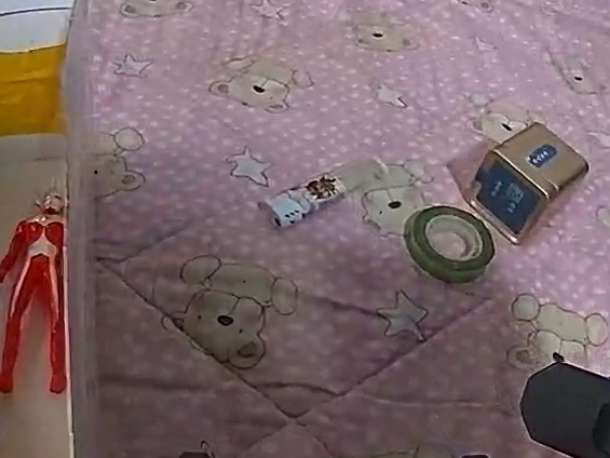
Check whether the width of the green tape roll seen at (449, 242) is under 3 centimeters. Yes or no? No
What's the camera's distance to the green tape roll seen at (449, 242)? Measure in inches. 15
